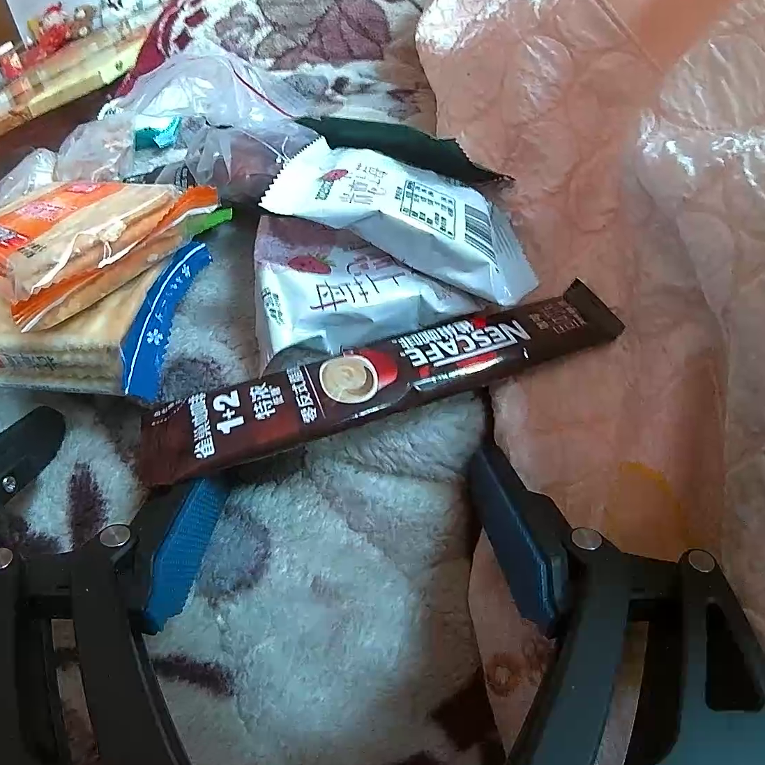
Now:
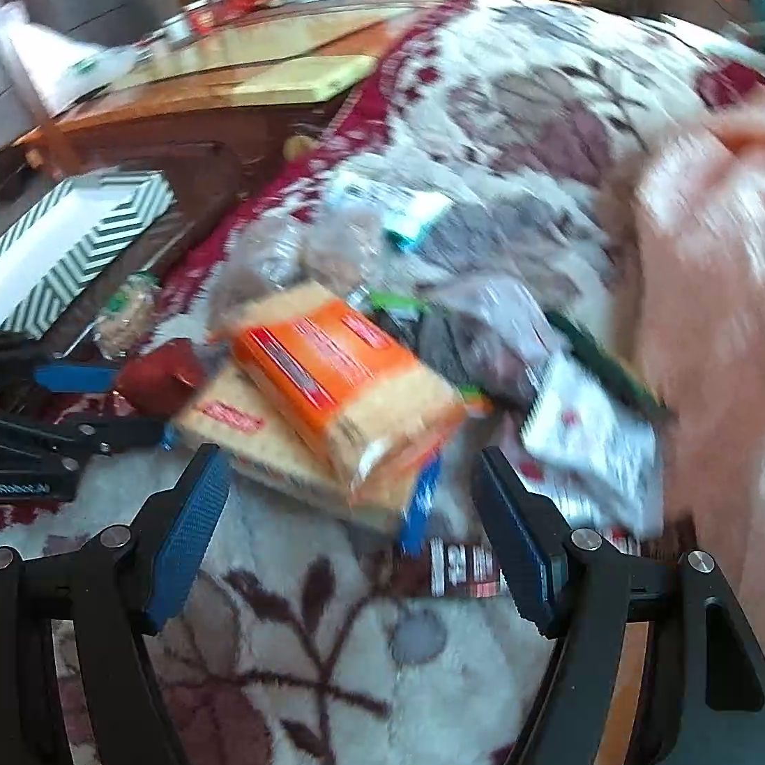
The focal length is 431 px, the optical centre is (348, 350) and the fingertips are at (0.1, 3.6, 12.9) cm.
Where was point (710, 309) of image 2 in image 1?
[502, 64]
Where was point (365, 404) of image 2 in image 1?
[58, 229]
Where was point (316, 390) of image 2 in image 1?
[12, 237]
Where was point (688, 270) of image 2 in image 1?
[469, 50]
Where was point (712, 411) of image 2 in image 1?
[553, 160]
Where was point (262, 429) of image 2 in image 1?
out of view
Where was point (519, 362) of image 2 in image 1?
[253, 142]
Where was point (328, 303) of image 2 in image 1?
[59, 187]
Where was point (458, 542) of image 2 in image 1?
[228, 389]
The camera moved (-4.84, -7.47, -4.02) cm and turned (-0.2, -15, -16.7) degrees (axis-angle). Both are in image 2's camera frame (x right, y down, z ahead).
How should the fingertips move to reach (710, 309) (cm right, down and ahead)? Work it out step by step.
In image 1: (502, 64)
Lens distortion: too large to triangulate
Estimated depth ≈ 15.8 cm
Right of the camera ≈ 18.1 cm
Down from the camera ≈ -2.0 cm
Offset = (right, down, depth) − fingertips = (18.1, -2.0, 15.8) − (0.1, 3.6, 12.9) = (18.0, -5.6, 2.9) cm
Between the fingers? no
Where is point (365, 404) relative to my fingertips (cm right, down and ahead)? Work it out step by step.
In image 1: (58, 229)
Lens distortion: too large to triangulate
Estimated depth ≈ 15.9 cm
Right of the camera = (x − centre x) × depth / focal length = (365 − 348) × 15.9 / 431 = 0.6 cm
Down from the camera = (y − centre y) × depth / focal length = (404 − 350) × 15.9 / 431 = 2.0 cm
Offset = (right, down, depth) − fingertips = (0.6, 2.0, 15.9) − (0.1, 3.6, 12.9) = (0.5, -1.6, 3.0) cm
Between the fingers? no
